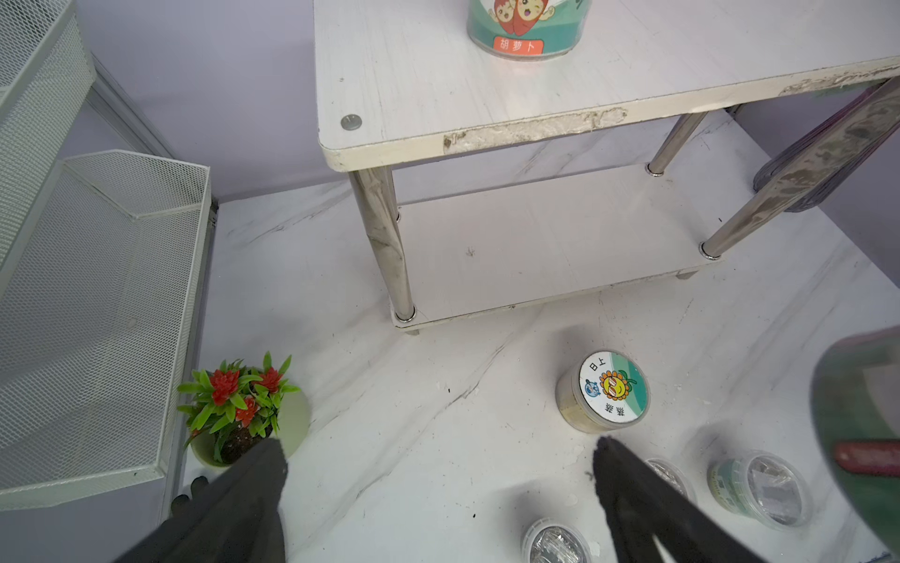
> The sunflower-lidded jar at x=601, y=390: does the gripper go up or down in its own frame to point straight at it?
Down
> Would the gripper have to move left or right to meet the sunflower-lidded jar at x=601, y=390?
Right
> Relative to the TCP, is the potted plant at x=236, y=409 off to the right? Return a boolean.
False
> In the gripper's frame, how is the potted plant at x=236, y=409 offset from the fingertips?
Left by 19.7cm, then down by 15.3cm, then forward by 15.4cm
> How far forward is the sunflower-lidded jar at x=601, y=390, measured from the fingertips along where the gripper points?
20.7cm
